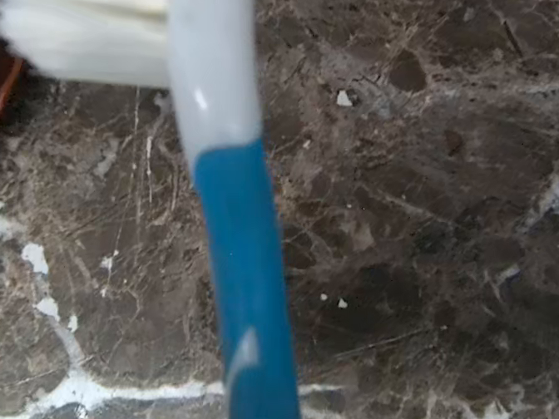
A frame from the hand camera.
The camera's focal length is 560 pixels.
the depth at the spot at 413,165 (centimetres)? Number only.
23.7
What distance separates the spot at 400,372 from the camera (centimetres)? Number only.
23.1
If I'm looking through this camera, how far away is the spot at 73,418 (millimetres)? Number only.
217
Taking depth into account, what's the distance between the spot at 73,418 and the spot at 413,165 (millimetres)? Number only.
164
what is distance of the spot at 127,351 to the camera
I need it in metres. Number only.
0.220
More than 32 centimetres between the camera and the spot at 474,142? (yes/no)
no
